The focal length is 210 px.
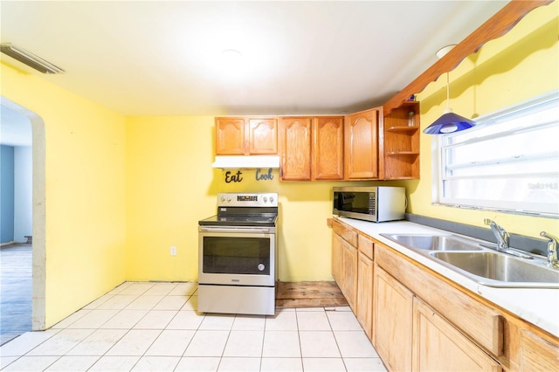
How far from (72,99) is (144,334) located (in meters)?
2.36

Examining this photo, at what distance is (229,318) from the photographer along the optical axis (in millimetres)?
2055

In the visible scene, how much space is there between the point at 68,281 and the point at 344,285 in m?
2.74

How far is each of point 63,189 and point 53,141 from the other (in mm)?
461

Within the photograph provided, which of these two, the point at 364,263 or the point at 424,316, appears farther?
the point at 364,263

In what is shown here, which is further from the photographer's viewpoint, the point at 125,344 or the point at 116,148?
the point at 116,148

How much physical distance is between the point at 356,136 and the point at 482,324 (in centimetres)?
193

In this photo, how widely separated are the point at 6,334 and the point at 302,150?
3154mm

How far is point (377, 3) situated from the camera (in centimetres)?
112

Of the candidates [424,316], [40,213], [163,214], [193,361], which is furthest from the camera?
[163,214]

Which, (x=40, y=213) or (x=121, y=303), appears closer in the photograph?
(x=40, y=213)

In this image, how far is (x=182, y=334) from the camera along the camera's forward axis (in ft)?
5.94

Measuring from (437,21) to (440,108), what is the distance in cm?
78

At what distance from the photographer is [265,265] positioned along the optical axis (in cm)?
205

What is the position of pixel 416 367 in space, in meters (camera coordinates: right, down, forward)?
(0.70, 0.93, 1.09)

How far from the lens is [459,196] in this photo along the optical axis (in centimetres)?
174

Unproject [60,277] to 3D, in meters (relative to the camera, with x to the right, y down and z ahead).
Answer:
(-2.06, 0.86, 2.00)

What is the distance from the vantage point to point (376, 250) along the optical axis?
155 centimetres

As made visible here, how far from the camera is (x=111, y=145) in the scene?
8.57 ft

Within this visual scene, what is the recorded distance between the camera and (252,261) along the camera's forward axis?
2068 mm

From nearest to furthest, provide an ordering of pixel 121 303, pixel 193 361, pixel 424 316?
1. pixel 424 316
2. pixel 193 361
3. pixel 121 303

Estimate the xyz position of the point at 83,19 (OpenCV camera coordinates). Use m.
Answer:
(-1.13, -0.96, 1.22)

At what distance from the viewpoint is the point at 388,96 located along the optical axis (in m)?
2.27
